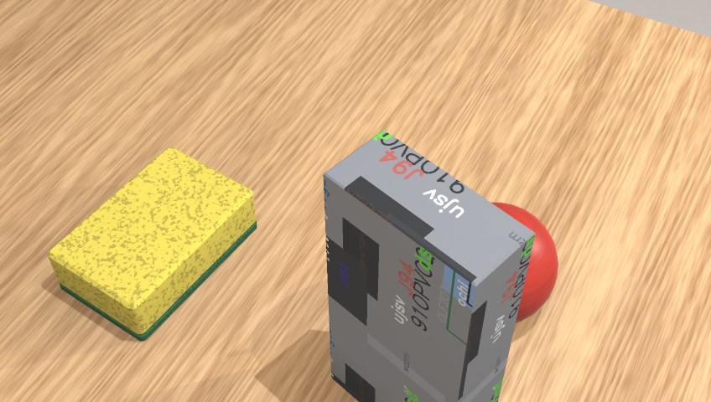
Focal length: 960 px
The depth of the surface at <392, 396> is 48 centimetres.
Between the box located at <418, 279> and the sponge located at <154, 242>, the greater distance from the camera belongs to the sponge.
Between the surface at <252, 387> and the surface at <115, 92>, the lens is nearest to the surface at <252, 387>.
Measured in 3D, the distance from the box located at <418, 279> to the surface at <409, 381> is 8 centimetres.
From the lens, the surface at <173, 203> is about 56 centimetres away.
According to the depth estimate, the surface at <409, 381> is 45 centimetres from the camera.
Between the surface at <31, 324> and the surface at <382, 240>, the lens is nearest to the surface at <382, 240>.
